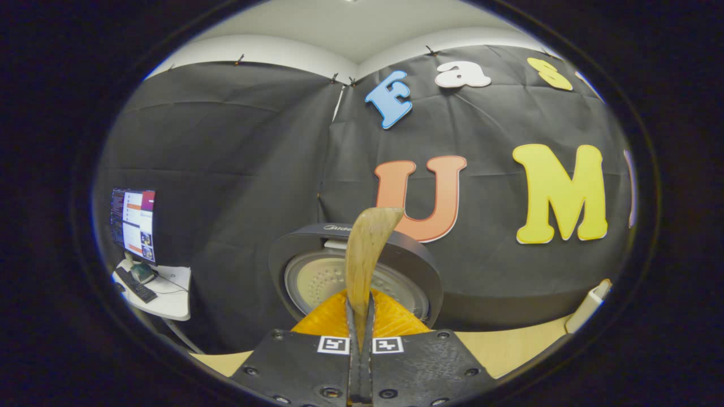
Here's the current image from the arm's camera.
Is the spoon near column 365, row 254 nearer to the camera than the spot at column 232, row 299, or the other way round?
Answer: the spoon near column 365, row 254
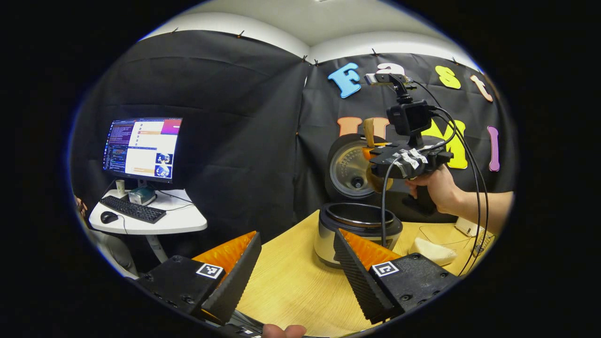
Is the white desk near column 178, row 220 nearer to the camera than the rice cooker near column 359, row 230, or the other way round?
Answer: the rice cooker
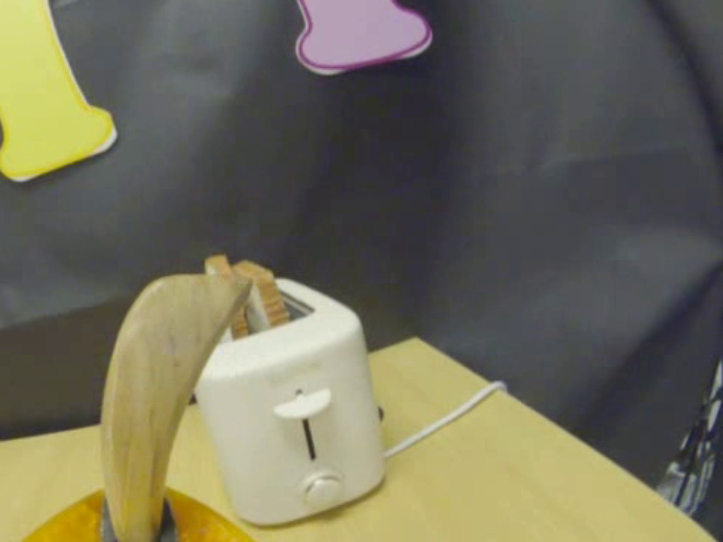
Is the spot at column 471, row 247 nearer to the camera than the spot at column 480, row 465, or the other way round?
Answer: the spot at column 480, row 465
